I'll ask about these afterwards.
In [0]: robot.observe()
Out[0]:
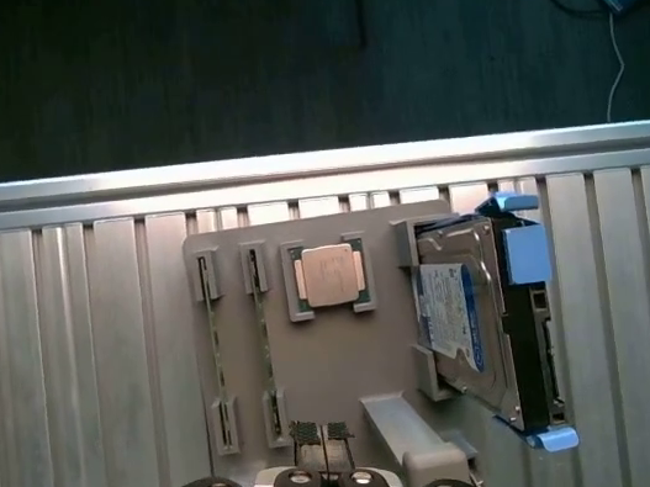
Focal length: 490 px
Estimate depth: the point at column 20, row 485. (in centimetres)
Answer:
35.0 centimetres or so.
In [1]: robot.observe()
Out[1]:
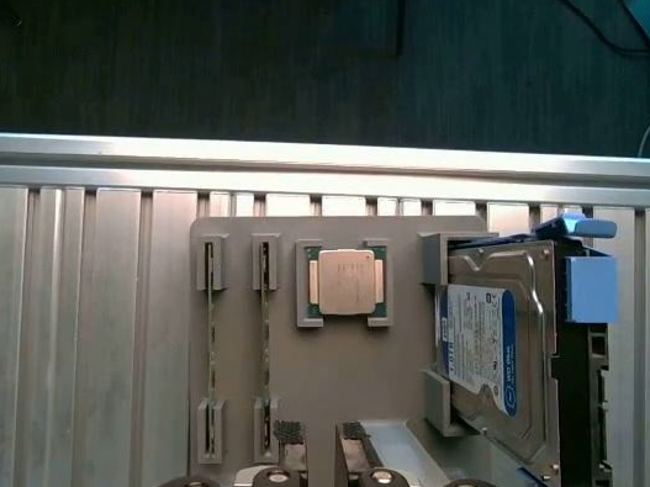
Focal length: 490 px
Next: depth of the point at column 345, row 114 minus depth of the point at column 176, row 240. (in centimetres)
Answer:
88.4 centimetres farther.
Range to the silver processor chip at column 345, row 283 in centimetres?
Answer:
Approximately 32.3 centimetres.
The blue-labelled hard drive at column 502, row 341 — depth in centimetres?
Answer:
About 23.7 centimetres.
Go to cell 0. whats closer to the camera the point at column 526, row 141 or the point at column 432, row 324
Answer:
The point at column 432, row 324, it seems.
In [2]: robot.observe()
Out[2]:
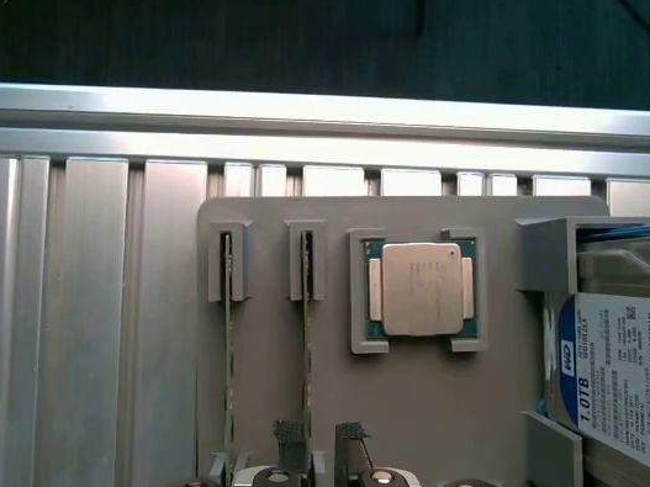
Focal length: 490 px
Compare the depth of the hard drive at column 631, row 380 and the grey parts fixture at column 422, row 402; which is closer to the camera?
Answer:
The hard drive is nearer.
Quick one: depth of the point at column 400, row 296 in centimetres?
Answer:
Maybe 22.6 centimetres.
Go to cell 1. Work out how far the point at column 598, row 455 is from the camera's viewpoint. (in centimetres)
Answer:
Around 19.5 centimetres.
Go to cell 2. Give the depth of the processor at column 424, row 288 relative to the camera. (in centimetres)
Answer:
Its depth is about 22.8 centimetres.
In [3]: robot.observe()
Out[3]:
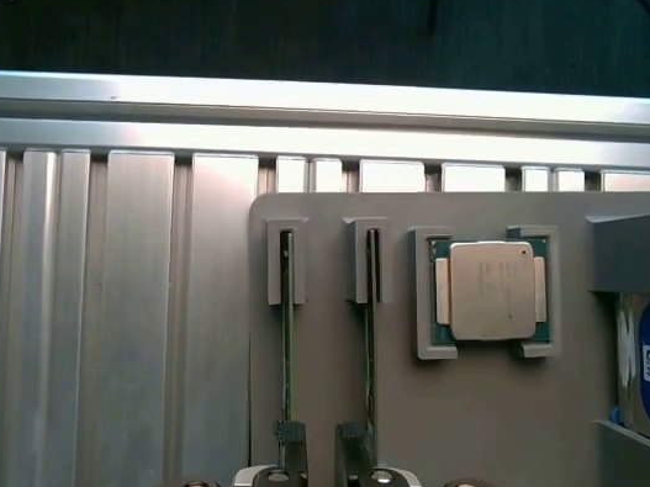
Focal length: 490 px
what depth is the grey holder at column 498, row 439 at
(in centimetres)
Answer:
Estimated at 22.5 centimetres.
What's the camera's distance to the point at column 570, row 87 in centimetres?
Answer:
117.1 centimetres or so.
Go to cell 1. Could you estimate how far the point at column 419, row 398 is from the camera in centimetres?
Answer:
That's 33.8 centimetres.
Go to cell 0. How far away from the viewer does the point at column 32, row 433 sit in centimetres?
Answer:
The camera is 35.3 centimetres from the point at column 32, row 433.
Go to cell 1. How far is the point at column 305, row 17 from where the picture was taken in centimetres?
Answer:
Its depth is about 123.1 centimetres.
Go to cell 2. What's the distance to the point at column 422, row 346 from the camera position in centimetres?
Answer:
I'd say 23.9 centimetres.
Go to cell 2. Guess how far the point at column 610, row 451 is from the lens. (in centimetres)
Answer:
Looks like 19.1 centimetres.
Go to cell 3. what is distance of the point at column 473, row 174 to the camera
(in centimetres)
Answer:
Looks like 24.1 centimetres.
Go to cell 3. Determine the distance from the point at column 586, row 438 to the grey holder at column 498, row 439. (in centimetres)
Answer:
That's roughly 4.3 centimetres.
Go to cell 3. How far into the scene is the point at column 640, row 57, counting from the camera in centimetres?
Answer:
Maybe 120.1 centimetres.
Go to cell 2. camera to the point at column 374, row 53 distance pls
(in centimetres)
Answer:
Somewhere near 113.8 centimetres.
